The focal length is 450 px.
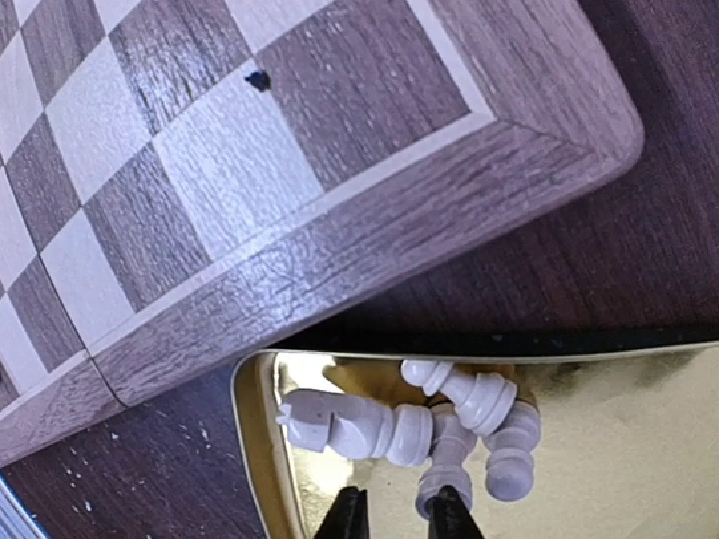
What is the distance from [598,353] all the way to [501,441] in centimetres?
3.2

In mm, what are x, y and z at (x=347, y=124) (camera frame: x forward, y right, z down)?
(77, -2, -26)

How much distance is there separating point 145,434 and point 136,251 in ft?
0.300

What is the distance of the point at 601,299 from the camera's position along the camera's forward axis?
0.102m

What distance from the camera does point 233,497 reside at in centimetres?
15.0

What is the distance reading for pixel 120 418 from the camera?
15.4 cm

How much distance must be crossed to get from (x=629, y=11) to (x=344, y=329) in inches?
4.37

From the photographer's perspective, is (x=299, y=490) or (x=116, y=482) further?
(x=116, y=482)

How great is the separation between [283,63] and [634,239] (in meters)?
0.090

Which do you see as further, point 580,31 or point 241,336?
point 241,336

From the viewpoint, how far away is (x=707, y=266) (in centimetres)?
9.3

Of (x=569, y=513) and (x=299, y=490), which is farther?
(x=299, y=490)

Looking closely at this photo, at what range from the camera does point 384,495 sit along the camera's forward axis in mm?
131

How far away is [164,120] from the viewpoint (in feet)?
0.286

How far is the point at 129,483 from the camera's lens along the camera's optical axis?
16.5 centimetres

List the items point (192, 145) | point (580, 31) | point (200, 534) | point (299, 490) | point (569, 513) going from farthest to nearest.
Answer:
point (200, 534) > point (299, 490) > point (569, 513) > point (192, 145) > point (580, 31)

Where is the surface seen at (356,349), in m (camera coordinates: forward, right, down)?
(0.107, -0.001, 0.019)

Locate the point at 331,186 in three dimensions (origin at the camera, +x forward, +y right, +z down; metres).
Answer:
(0.081, -0.005, -0.015)

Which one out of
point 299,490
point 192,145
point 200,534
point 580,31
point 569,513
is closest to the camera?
point 580,31

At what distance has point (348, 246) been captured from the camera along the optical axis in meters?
0.083

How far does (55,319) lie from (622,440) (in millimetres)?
170

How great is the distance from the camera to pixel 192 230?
0.301ft

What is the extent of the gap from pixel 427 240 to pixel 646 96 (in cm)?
6.8
